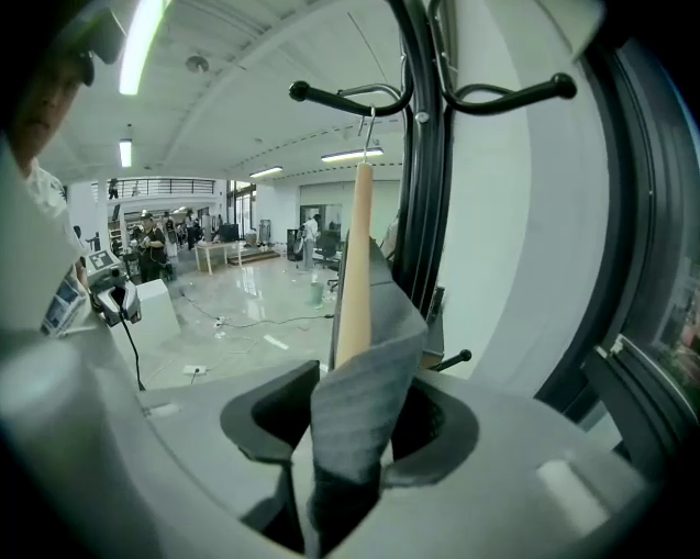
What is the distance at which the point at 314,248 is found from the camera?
4.75 meters

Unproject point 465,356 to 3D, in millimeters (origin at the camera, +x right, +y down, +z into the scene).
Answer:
(185, 124, 221)

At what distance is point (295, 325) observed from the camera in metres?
1.99

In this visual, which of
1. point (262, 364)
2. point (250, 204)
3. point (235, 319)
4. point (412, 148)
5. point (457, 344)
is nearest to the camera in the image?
point (412, 148)

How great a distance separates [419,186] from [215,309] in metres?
2.87

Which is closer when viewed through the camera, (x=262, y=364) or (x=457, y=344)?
(x=457, y=344)

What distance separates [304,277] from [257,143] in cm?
302.9

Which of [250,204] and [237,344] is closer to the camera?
[237,344]

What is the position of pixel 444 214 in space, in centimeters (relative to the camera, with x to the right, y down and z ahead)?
(9.0, -6.2, 13.9)

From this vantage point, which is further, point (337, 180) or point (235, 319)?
point (337, 180)

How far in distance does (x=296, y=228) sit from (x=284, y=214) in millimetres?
672

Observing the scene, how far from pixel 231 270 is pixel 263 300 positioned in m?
2.09

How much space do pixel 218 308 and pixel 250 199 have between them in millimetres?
4443

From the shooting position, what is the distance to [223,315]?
1.95 meters

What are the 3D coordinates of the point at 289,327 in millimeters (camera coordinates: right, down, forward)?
(-743, 597, 1931)

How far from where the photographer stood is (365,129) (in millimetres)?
2100

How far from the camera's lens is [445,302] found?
37.35 inches

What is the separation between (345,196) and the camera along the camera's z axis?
414.9cm

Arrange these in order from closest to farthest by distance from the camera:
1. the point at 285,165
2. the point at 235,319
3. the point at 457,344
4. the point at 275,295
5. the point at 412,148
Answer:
the point at 412,148, the point at 457,344, the point at 235,319, the point at 275,295, the point at 285,165

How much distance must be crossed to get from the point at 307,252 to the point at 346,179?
222.9cm

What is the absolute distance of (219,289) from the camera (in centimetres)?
266.8

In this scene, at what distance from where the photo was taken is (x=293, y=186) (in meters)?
4.50

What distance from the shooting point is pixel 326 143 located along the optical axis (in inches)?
103.65
